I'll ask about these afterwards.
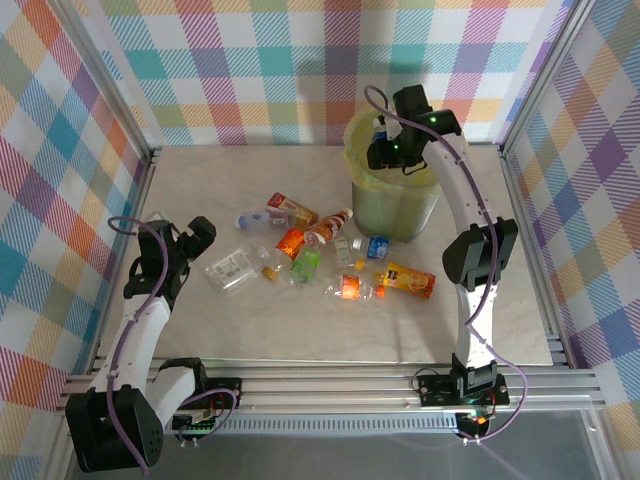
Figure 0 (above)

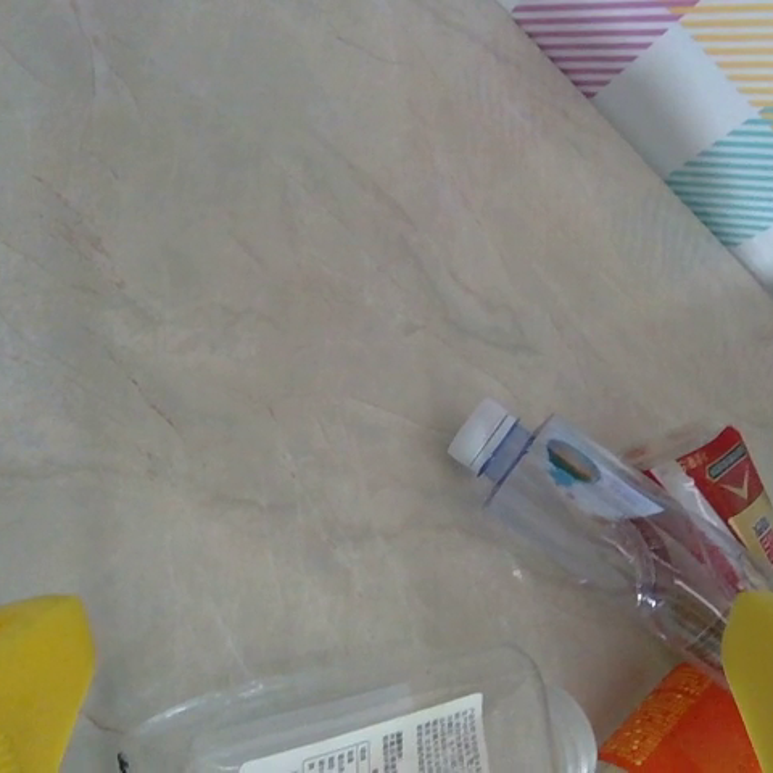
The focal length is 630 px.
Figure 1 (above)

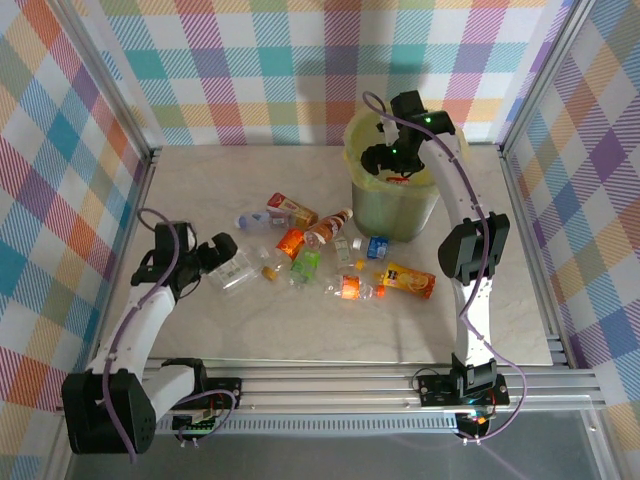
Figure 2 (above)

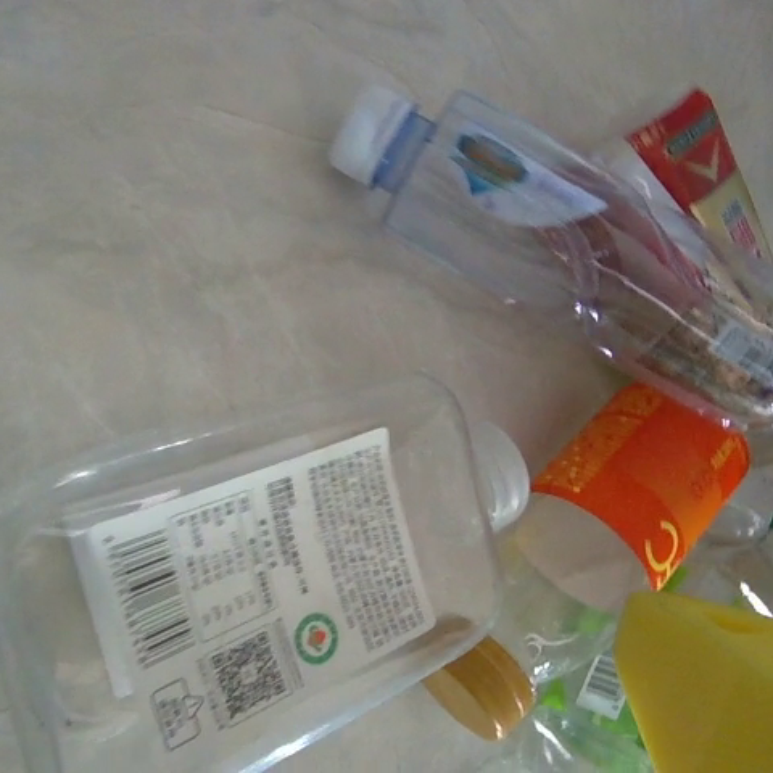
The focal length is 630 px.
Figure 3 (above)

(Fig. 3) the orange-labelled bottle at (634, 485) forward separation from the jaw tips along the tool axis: 117 mm
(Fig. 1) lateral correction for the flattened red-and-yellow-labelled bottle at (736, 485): Right
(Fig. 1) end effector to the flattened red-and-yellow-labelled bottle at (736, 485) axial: 185 mm
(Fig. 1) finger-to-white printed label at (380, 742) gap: 122 mm
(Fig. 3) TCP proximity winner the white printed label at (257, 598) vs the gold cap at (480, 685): The white printed label
